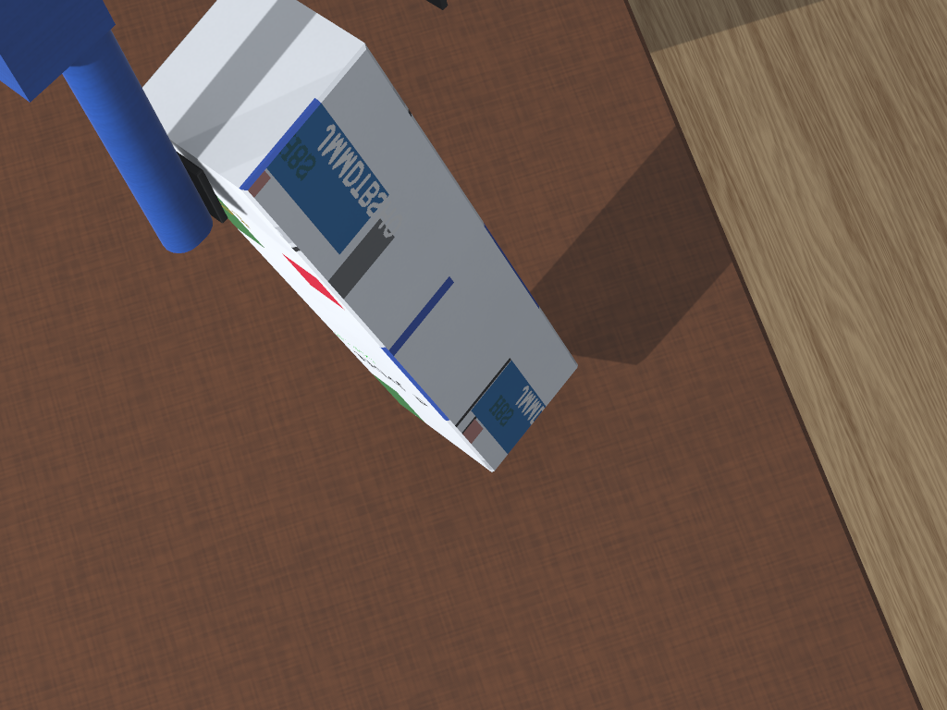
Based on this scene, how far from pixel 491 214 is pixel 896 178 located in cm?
108.1

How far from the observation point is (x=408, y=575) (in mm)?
583

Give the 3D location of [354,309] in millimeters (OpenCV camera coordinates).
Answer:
(-29, -11, 460)

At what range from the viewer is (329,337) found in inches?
23.96

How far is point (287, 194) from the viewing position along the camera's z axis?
0.415 m

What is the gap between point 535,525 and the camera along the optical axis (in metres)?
0.588

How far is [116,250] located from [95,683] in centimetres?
14.1

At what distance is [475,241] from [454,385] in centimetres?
4.9

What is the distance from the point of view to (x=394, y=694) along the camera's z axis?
0.571 meters

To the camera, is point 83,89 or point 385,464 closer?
point 83,89

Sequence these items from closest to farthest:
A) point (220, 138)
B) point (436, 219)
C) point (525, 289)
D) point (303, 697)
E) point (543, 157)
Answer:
point (220, 138) → point (436, 219) → point (525, 289) → point (303, 697) → point (543, 157)

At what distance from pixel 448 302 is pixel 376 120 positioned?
0.079 meters

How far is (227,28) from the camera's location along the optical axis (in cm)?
42.1

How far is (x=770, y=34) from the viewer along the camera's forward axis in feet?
5.525

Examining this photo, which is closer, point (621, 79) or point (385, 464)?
point (385, 464)

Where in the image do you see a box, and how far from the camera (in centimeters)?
(361, 217), 44.1 centimeters

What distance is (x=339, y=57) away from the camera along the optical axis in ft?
1.342

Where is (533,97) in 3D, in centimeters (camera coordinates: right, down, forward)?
(2.0, -8.6, 63.7)
